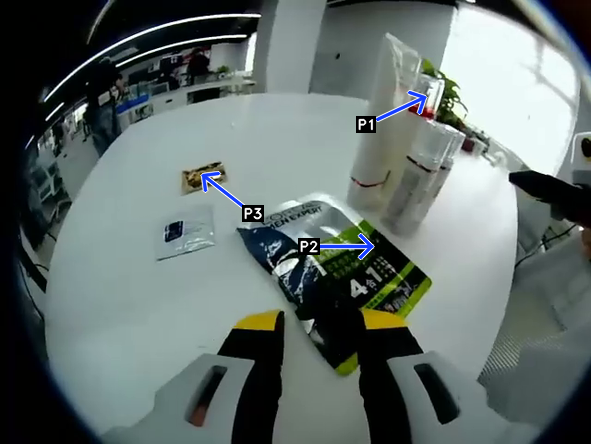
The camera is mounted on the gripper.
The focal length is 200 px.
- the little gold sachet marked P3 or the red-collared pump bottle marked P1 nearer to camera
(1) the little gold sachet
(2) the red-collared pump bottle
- 2
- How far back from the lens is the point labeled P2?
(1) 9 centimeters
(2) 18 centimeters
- 2
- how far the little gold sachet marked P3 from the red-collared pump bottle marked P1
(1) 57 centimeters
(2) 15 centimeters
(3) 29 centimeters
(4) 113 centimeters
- 3
